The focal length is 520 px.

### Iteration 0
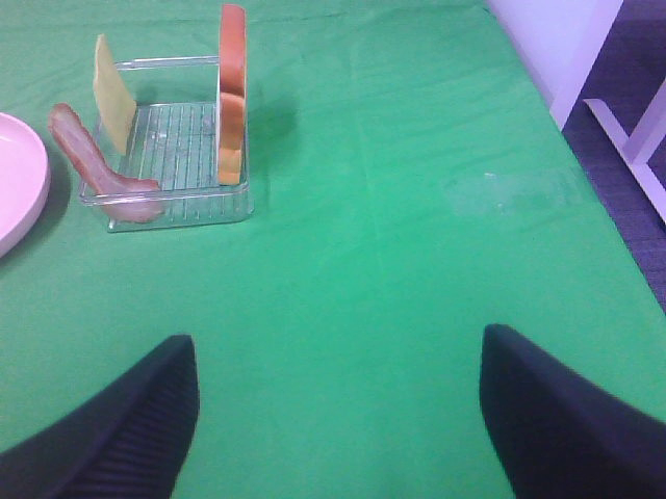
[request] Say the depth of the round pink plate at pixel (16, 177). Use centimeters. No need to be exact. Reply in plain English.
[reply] The distance between the lens and the round pink plate at pixel (16, 177) is 47 cm.
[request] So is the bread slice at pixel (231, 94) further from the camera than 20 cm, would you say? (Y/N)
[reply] Y

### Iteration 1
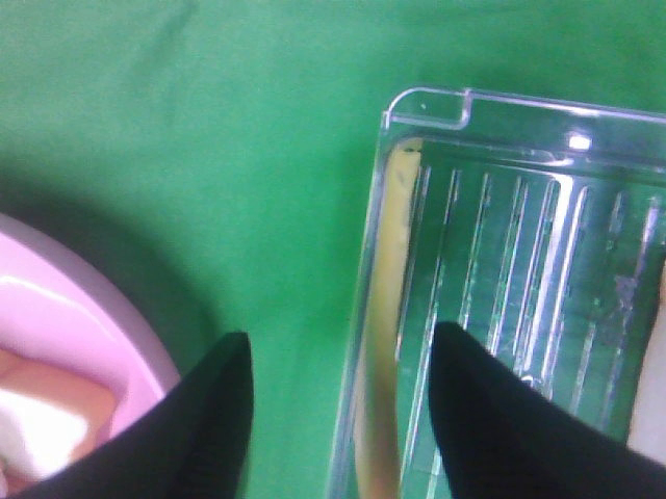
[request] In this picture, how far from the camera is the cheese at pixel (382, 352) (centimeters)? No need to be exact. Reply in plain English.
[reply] The cheese at pixel (382, 352) sits 11 cm from the camera.
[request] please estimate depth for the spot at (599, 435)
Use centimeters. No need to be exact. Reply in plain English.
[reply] The spot at (599, 435) is at a depth of 8 cm.
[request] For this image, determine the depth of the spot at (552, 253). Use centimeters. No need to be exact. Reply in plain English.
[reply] The z-distance from the camera to the spot at (552, 253) is 18 cm.
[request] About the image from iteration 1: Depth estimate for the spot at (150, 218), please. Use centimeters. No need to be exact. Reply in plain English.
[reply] The spot at (150, 218) appears at a camera distance of 19 cm.

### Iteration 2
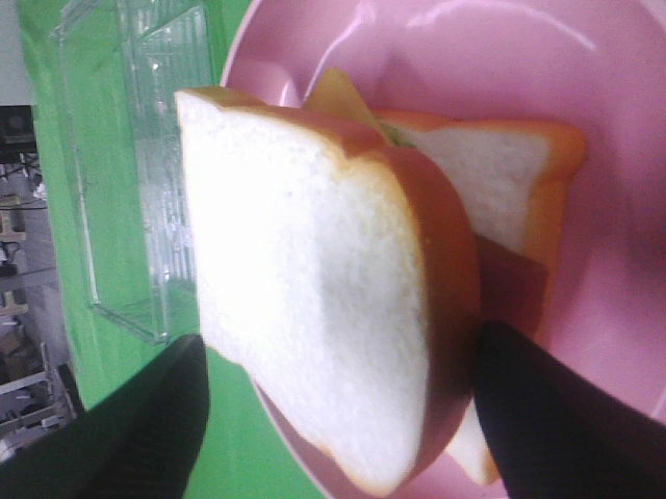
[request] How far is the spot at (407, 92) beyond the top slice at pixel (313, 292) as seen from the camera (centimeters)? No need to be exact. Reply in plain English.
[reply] The distance from the camera to the spot at (407, 92) exceeds that to the top slice at pixel (313, 292) by 4 cm.
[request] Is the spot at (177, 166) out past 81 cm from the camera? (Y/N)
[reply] N
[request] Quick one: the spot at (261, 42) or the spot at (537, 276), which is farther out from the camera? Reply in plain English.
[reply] Given the spot at (537, 276) and the spot at (261, 42), the farther one from the lens is the spot at (261, 42).
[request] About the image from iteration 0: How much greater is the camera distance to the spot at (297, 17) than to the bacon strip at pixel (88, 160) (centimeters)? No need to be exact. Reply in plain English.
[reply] The extra depth of the spot at (297, 17) over the bacon strip at pixel (88, 160) is 24 cm.
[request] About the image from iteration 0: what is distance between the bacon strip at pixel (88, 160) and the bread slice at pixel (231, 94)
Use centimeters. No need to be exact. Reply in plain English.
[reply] In the real scene, the bacon strip at pixel (88, 160) and the bread slice at pixel (231, 94) are separated by 13 cm, point to point.
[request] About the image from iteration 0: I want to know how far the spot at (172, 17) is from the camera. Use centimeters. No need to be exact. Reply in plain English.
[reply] The spot at (172, 17) has a depth from the camera of 65 cm.
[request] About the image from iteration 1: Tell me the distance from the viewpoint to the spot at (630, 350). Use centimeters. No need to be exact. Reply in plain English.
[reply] The scene depth at the spot at (630, 350) is 18 cm.
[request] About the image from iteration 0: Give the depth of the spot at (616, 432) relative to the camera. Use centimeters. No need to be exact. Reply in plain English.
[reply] The distance from the camera to the spot at (616, 432) is 7 cm.
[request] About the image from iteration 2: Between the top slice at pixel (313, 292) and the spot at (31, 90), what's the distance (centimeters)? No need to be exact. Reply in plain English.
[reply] The estimated distance from the spot at (31, 90) to the top slice at pixel (313, 292) is 58 cm.
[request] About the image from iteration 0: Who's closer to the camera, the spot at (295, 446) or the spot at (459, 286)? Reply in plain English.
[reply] For the spot at (295, 446) versus the spot at (459, 286), closer to the camera is the spot at (295, 446).
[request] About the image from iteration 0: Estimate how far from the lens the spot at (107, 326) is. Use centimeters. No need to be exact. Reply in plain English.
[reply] The spot at (107, 326) appears at a camera distance of 38 cm.
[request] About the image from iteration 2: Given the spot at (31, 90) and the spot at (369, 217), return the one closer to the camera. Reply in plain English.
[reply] The nearer to the camera, of the spot at (31, 90) and the spot at (369, 217), is the spot at (369, 217).
